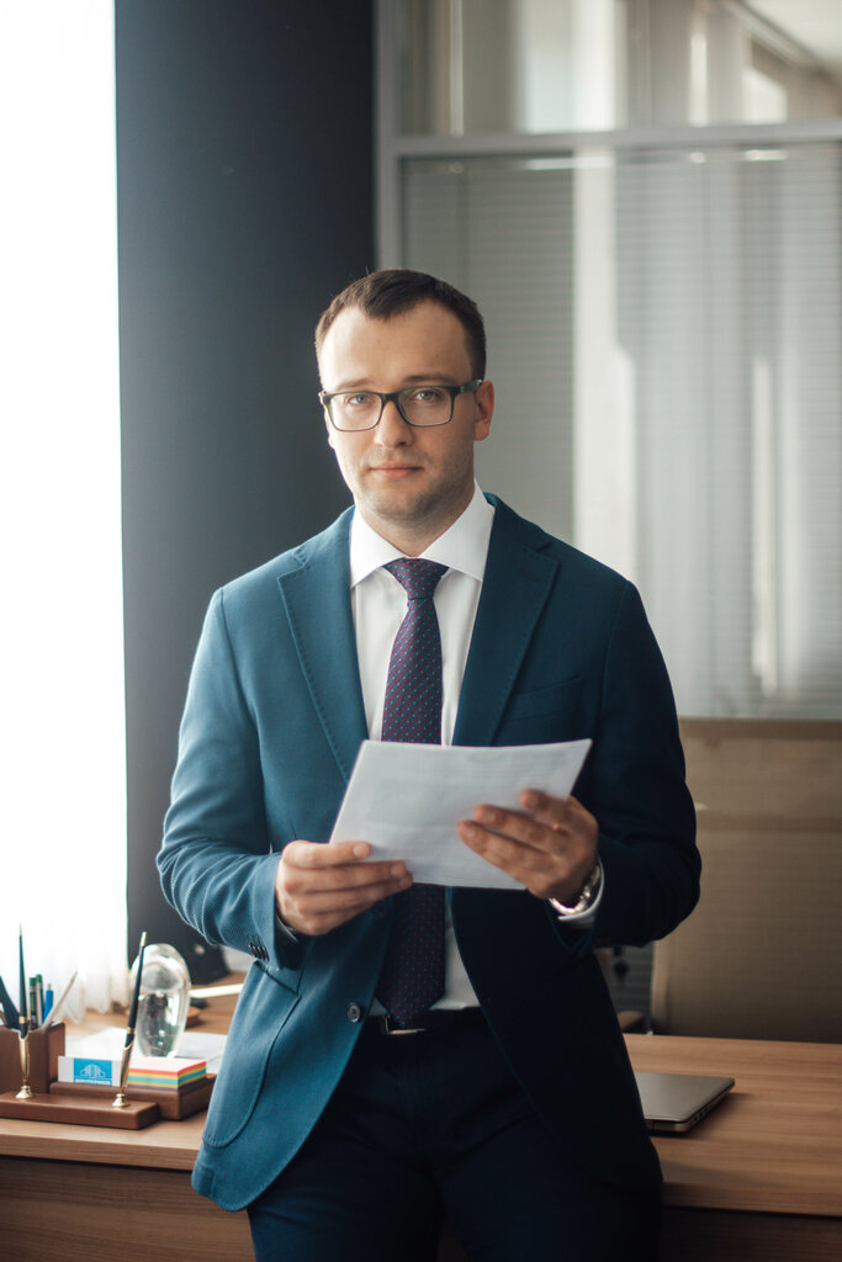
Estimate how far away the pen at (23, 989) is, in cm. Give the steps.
Edges: (20, 928), (25, 1036)
Real size across the line of sight ≈ 11.0 cm
Size in pixels = sqrt((25 - 20)^2 + (1036 - 928)^2) = 108 px
Focal length ≈ 3020 px
Distance = focal length * real size / size in pixels = 3020 * 11.0 / 108 = 307.6 cm
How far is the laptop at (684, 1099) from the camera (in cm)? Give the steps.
Edges: (635, 1079), (734, 1086)
Real size across the line of sight ≈ 9.8 cm
Size in pixels = sqrt((734 - 635)^2 + (1086 - 1079)^2) = 99 px
Distance = focal length * real size / size in pixels = 3020 * 9.8 / 99 = 298.9 cm
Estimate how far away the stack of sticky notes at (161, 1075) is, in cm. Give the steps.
Edges: (128, 1070), (207, 1076)
Real size across the line of sight ≈ 7.9 cm
Size in pixels = sqrt((207 - 128)^2 + (1076 - 1070)^2) = 79 px
Distance = focal length * real size / size in pixels = 3020 * 7.9 / 79 = 302.0 cm
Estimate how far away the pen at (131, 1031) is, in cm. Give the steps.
Edges: (142, 933), (121, 1108)
Real size across the line of sight ≈ 17.5 cm
Size in pixels = sqrt((142 - 121)^2 + (1108 - 933)^2) = 176 px
Distance = focal length * real size / size in pixels = 3020 * 17.5 / 176 = 300.3 cm
